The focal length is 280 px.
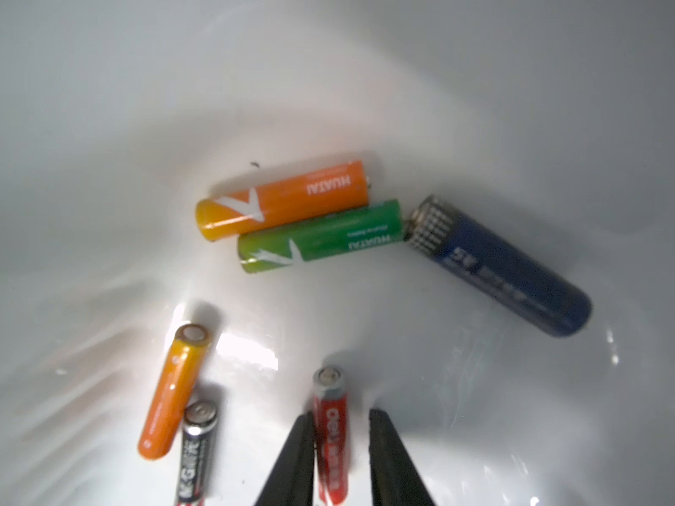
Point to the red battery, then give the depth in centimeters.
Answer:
[332,394], 8.4 centimeters

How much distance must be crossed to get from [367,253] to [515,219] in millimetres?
40

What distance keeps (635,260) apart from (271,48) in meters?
0.11

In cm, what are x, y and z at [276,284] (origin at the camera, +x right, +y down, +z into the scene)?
(-1.8, 0.9, 8.5)

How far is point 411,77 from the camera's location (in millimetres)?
70

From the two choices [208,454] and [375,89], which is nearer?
[375,89]

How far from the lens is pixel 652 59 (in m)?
0.07

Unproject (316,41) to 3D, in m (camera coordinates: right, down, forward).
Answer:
(-0.005, -0.047, 0.068)

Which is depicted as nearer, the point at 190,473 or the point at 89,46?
the point at 89,46

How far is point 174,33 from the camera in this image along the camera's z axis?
68 mm

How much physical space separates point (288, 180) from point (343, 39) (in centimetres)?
3.3

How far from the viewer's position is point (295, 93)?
72mm

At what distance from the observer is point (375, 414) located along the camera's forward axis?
90 mm

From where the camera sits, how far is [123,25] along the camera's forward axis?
67 mm

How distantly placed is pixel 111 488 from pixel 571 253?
175 millimetres

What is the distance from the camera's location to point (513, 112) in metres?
0.07

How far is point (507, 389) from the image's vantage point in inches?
3.56
